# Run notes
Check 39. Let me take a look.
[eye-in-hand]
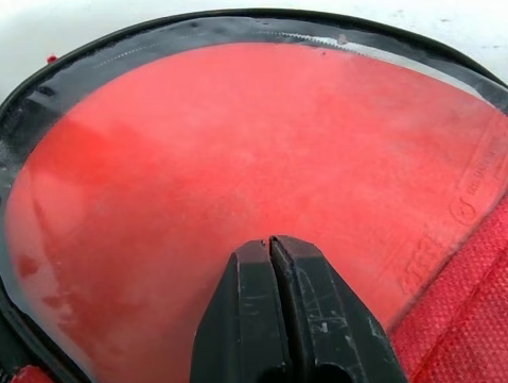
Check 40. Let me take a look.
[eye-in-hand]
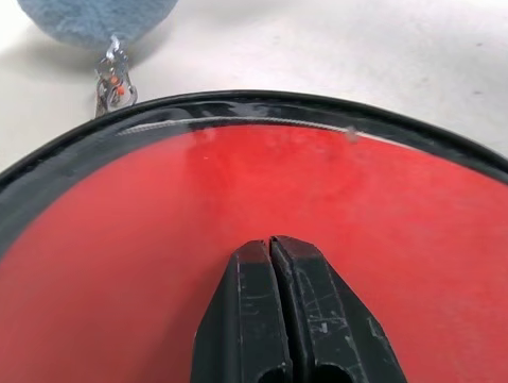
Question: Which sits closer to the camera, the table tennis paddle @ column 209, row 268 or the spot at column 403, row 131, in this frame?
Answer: the table tennis paddle @ column 209, row 268

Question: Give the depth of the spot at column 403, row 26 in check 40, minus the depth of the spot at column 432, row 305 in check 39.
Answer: 13.1 centimetres

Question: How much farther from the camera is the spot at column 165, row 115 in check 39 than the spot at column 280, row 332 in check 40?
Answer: 8.5 centimetres

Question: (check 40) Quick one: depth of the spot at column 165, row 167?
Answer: 13.2 centimetres

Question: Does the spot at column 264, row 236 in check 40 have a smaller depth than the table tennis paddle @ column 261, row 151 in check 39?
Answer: yes

